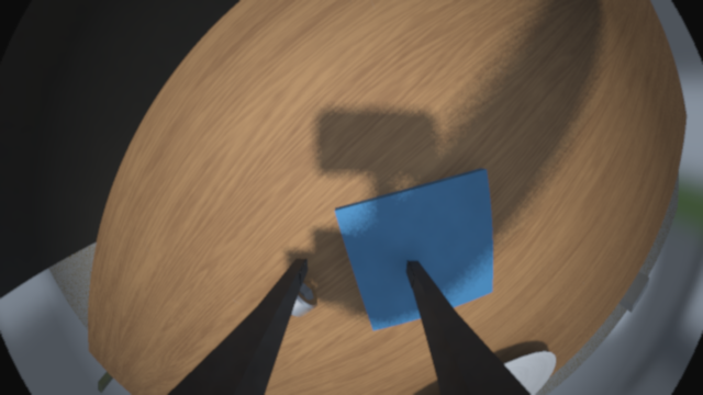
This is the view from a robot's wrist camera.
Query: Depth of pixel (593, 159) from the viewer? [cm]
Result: approx. 13.8 centimetres
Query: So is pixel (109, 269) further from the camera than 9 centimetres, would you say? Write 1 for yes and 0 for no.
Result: 1
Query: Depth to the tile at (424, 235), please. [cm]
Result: approx. 14.2 centimetres
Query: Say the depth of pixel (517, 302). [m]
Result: approx. 0.169 metres
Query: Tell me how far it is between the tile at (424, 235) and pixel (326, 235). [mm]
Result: approx. 63 millimetres
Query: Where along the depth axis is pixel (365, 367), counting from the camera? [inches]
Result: approx. 7.1 inches
